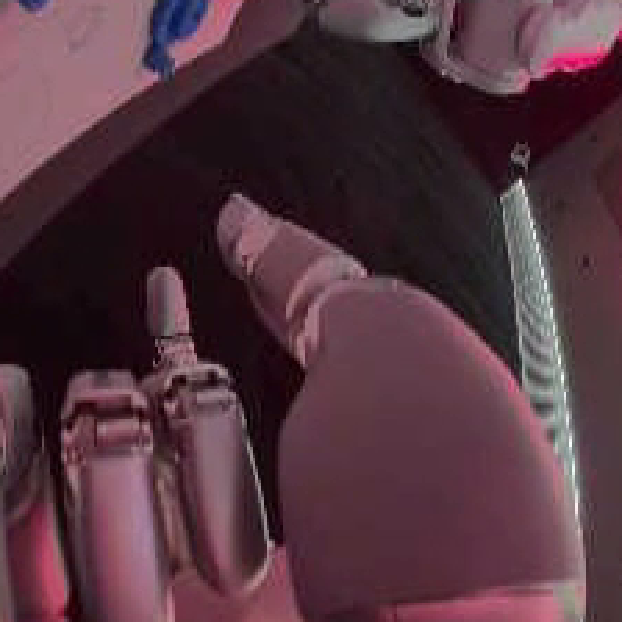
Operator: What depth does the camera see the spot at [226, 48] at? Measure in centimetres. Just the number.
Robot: 44
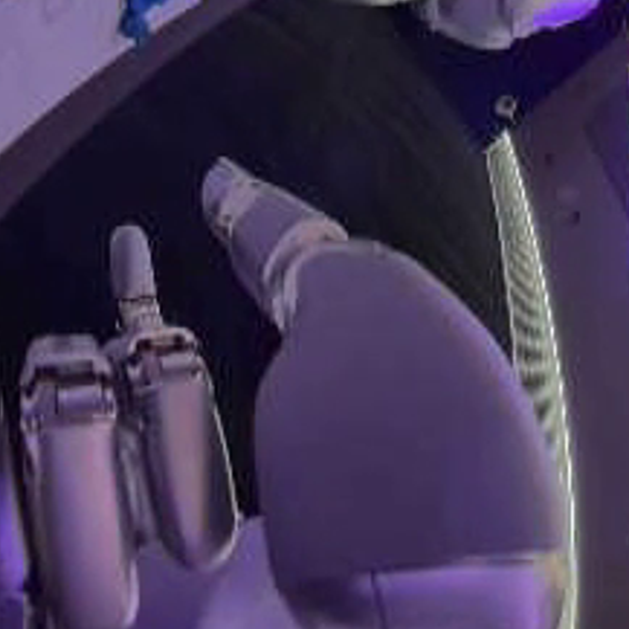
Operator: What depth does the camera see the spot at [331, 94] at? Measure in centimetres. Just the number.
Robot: 147
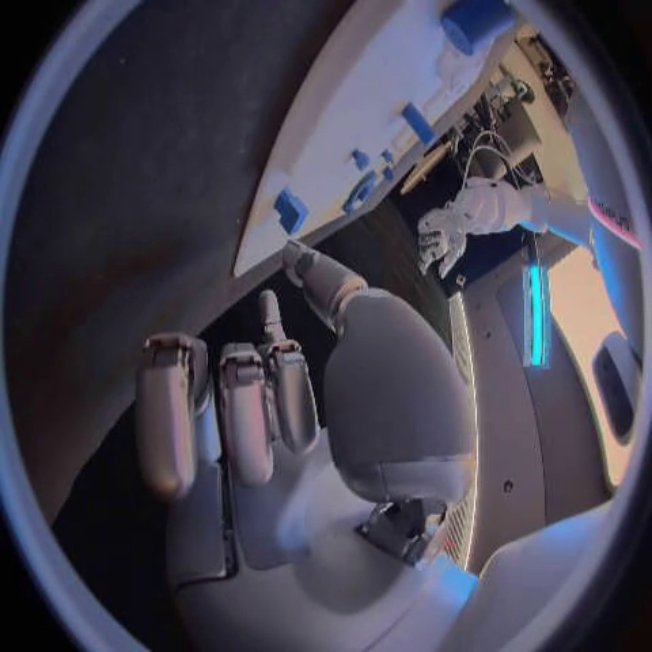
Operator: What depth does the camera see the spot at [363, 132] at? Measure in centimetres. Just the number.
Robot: 12
